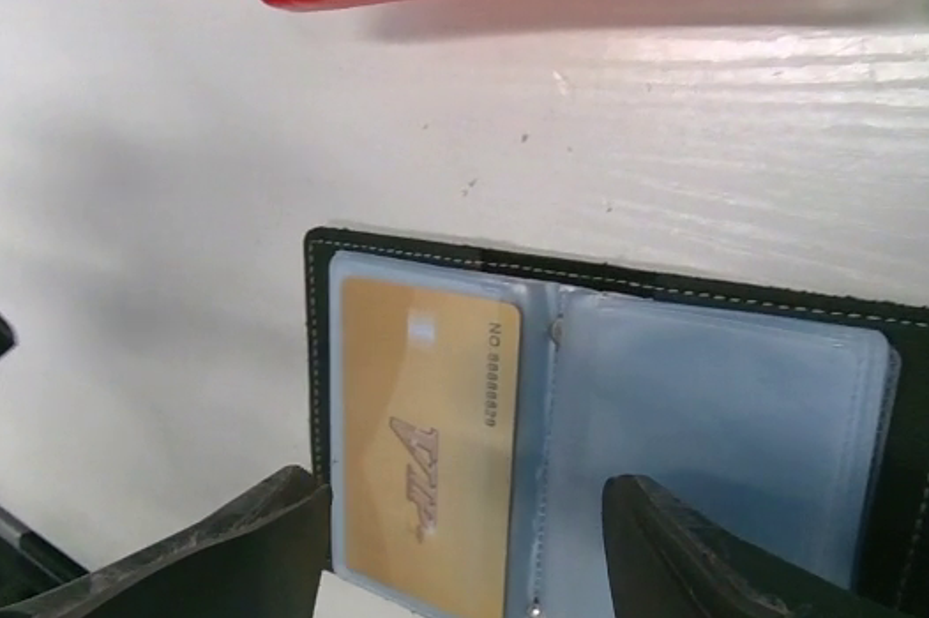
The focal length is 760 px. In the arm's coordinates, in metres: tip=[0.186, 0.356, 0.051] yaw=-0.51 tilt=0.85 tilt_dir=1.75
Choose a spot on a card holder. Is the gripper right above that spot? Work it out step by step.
Card holder: pixel (525, 376)
Going straight down, the gripper lands at: (548, 445)
Error right in the picture ≈ -0.006 m
Error up in the picture ≈ 0.015 m
Picture right, in the arm's axes = (cos(yaw), sin(yaw)) = (cos(-0.51), sin(-0.51)) = (0.873, -0.488)
Picture up, in the arm's axes = (-sin(yaw), cos(yaw)) = (0.488, 0.873)
Move = error right · picture right + error up · picture up = -0.006 · (0.873, -0.488) + 0.015 · (0.488, 0.873) = (0.002, 0.016) m
Target = tip + move = (0.186, 0.356) + (0.002, 0.016) = (0.188, 0.372) m
Distance to move = √(0.002² + 0.016²) = 0.016 m
Lined up (within 0.02 m)? 0.016 < 0.02, so yes
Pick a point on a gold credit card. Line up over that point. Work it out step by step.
Gold credit card: pixel (431, 345)
Going straight down, the gripper lands at: (548, 445)
Error right in the picture ≈ -0.033 m
Error up in the picture ≈ 0.020 m
Picture right, in the arm's axes = (cos(yaw), sin(yaw)) = (cos(-0.51), sin(-0.51)) = (0.873, -0.488)
Picture up, in the arm's axes = (-sin(yaw), cos(yaw)) = (0.488, 0.873)
Move = error right · picture right + error up · picture up = -0.033 · (0.873, -0.488) + 0.020 · (0.488, 0.873) = (-0.019, 0.034) m
Target = tip + move = (0.186, 0.356) + (-0.019, 0.034) = (0.167, 0.390) m
Distance to move = √((-0.019)² + 0.034²) = 0.039 m
Lined up before moving (within 0.02 m)? 0.039 ≥ 0.02, so no
